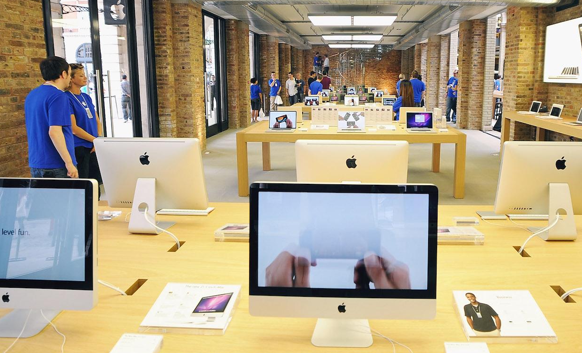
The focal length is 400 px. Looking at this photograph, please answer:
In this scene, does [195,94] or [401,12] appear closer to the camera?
[195,94]

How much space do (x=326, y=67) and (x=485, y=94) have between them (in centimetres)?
1190

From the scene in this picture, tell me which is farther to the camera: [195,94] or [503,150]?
[195,94]

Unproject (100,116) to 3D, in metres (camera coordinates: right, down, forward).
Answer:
(-2.94, -0.98, 6.56)

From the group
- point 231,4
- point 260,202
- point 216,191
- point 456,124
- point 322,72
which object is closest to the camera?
point 260,202

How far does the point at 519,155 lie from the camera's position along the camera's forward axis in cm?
196

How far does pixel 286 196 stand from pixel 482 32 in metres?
11.1

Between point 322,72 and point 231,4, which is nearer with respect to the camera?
point 231,4

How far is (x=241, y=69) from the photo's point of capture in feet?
39.4

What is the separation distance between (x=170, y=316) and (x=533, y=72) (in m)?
8.12

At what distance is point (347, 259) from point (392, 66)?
870 inches

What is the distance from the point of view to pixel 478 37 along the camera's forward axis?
1014 cm

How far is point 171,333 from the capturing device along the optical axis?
1498mm

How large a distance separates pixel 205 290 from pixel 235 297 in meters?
0.15

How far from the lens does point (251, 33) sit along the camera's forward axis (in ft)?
47.8

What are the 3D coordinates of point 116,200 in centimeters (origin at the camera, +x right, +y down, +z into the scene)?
(-100, 12, 247)

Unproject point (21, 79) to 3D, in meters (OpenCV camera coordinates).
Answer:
(-2.58, -0.97, 4.14)

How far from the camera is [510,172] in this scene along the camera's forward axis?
200 centimetres

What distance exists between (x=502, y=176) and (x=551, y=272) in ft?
1.77

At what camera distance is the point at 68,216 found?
146cm

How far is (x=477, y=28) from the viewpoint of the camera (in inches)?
398

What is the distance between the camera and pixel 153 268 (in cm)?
198

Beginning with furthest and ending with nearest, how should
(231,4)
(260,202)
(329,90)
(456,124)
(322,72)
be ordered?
(322,72)
(329,90)
(456,124)
(231,4)
(260,202)
